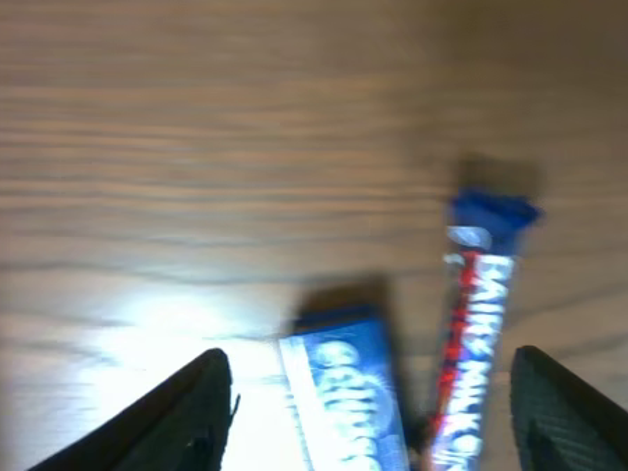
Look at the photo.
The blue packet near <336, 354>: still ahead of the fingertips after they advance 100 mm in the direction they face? no
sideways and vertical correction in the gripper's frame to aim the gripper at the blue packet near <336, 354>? left by 0.011 m, down by 0.050 m
